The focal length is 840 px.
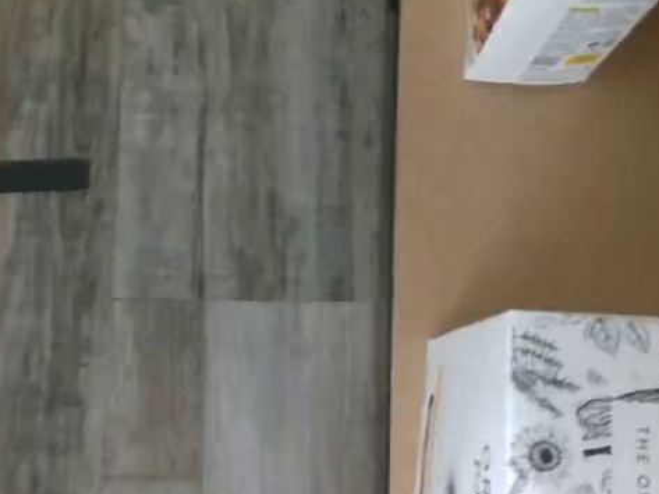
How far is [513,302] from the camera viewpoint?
0.396 meters

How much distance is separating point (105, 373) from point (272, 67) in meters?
0.198

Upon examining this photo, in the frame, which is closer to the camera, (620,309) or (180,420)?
(620,309)

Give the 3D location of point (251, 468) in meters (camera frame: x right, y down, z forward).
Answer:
(-0.042, 0.120, 0.453)

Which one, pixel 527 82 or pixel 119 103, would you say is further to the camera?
pixel 119 103

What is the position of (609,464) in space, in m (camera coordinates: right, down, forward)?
(0.067, 0.052, 0.204)

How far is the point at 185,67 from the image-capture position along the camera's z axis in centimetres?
48.9

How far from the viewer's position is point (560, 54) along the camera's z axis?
36.9cm

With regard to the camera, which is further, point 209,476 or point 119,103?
point 119,103

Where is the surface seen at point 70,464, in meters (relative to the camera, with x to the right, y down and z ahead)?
(-0.140, 0.118, 0.452)

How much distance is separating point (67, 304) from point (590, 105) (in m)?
0.294

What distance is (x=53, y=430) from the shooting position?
455mm

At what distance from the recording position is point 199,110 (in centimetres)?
48.5

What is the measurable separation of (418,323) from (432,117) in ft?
0.329

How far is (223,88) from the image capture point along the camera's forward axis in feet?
1.599

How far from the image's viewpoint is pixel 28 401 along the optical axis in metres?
0.457

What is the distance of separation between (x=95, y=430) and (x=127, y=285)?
3.18 inches

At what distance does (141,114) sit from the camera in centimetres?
48.4

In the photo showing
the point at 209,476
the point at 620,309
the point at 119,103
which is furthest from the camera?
the point at 119,103

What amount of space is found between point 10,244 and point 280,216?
6.02 inches

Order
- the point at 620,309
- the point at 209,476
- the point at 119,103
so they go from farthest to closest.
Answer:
1. the point at 119,103
2. the point at 209,476
3. the point at 620,309

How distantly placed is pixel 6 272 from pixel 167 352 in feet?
0.335

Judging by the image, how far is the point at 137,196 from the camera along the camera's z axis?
0.476 meters
